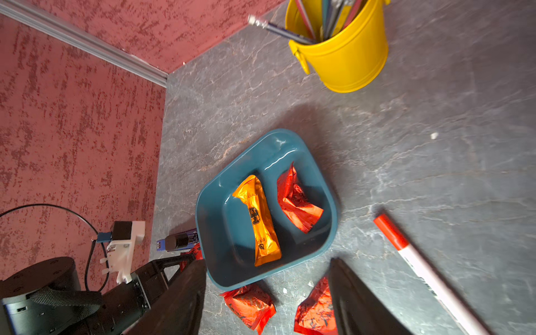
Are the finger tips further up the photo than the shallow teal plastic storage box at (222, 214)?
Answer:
No.
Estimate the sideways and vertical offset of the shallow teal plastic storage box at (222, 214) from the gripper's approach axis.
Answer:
You'd move 0.089 metres left and 0.170 metres down.
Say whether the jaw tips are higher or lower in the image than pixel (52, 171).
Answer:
The jaw tips are lower in the image.
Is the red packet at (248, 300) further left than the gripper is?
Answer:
Yes
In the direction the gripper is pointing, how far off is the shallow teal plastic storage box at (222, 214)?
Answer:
About 0.239 metres along the axis.
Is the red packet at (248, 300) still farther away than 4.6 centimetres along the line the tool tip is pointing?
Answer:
Yes
